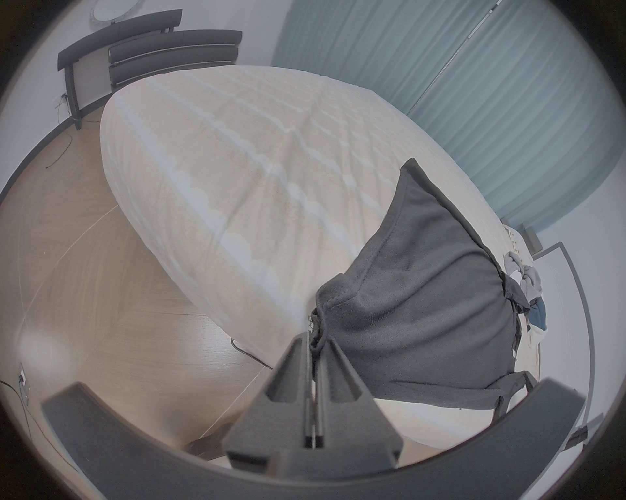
(1) Which is closer to where the photo was taken from, the point at x=420, y=119 or the point at x=179, y=275?
Solution: point at x=179, y=275
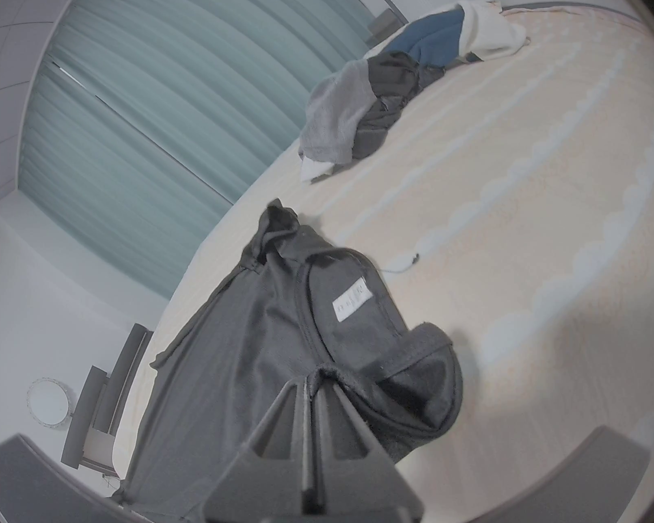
(2) Which is closer to where the photo was taken from, the point at x=225, y=197 or the point at x=327, y=280?
Solution: point at x=327, y=280
